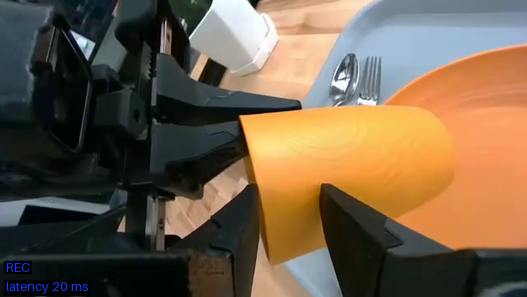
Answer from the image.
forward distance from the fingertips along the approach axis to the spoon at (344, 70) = 26 cm
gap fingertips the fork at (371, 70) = 27 cm
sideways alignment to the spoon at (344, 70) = right 9 cm
